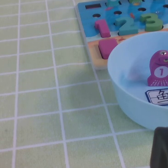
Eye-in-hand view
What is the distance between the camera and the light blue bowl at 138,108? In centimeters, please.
28.8 centimeters
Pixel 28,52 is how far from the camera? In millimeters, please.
434 millimeters
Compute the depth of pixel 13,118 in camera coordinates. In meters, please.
0.325 meters
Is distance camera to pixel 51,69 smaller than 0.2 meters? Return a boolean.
false
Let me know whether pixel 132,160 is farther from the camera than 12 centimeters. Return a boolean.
true
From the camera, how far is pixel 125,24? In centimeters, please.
46.5 centimeters
